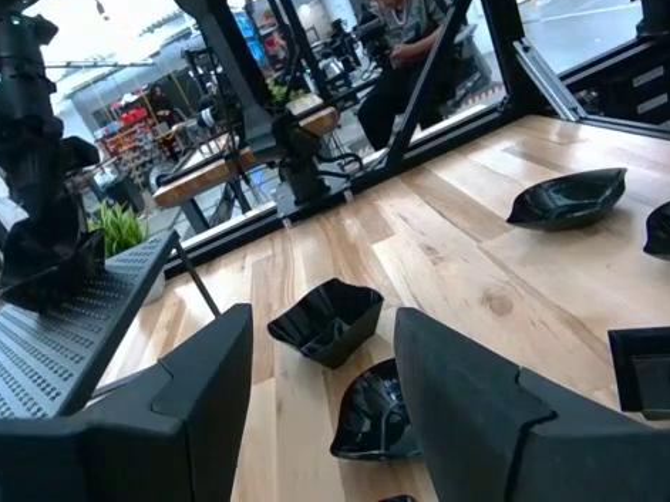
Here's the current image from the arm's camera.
**Would swinging the camera left bring the glossy black rounded plate at (569, 201) closer to the middle of the image?
a: yes
b: no**
b

**Scanning sideways across the image, starting from which edge, right or left, would the glossy black rounded plate at (569, 201) turn up later?
a: right
b: left**
b

